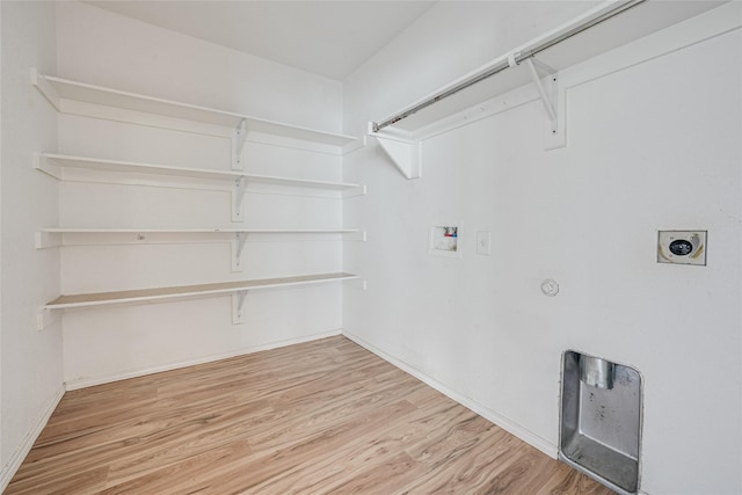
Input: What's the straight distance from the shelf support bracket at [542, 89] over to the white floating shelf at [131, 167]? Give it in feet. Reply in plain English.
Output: As the crow flies, the shelf support bracket at [542, 89] to the white floating shelf at [131, 167] is 6.2 ft.
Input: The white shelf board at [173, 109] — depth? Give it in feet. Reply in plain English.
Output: From where the picture was taken, the white shelf board at [173, 109] is about 6.3 ft away.
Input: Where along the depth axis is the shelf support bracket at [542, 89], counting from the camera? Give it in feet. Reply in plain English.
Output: From the lens, the shelf support bracket at [542, 89] is about 4.3 ft away.
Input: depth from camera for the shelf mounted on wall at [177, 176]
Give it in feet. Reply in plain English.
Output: Relative to the camera, the shelf mounted on wall at [177, 176] sits at a depth of 6.8 ft.
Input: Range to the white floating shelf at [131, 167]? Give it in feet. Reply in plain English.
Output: The camera's distance to the white floating shelf at [131, 167] comes out to 6.1 ft.
